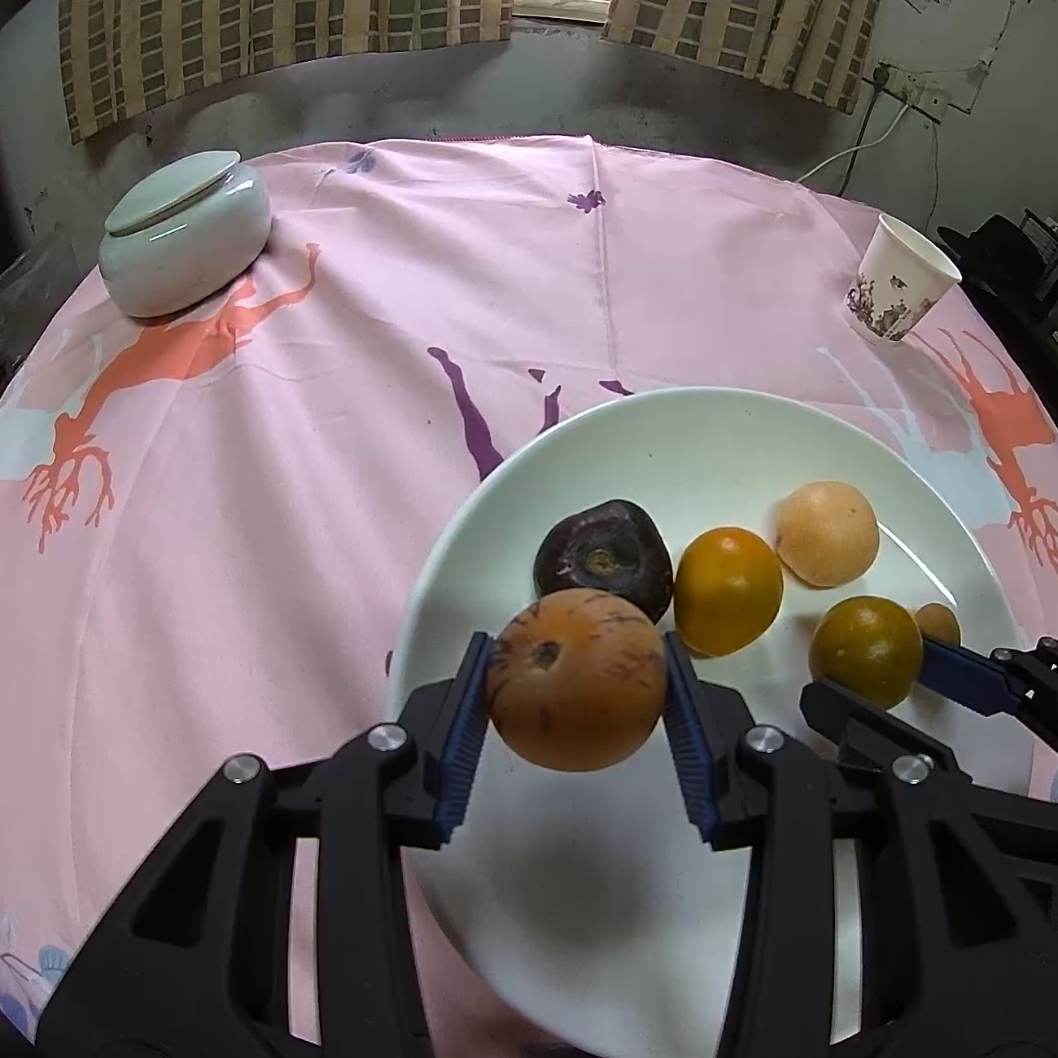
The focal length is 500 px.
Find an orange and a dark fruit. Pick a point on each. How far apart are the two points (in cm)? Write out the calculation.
Orange: pixel (729, 574), depth ~ 15.0 cm
Dark fruit: pixel (612, 548), depth ~ 15.8 cm
Offset in the image plane ~ 3.7 cm
Depth offset = 15.8 - 15.0 = 0.8 cm
Distance = sqrt(offset in the image plane**2 + depth offset**2) = sqrt(3.7**2 + 0.8**2) = 3.8 cm
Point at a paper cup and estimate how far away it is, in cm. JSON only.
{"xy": [906, 273], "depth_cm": 24.8}
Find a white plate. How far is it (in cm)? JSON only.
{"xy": [580, 894], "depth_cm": 12.2}
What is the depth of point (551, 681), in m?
0.095
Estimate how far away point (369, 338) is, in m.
0.232
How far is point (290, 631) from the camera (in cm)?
15.6
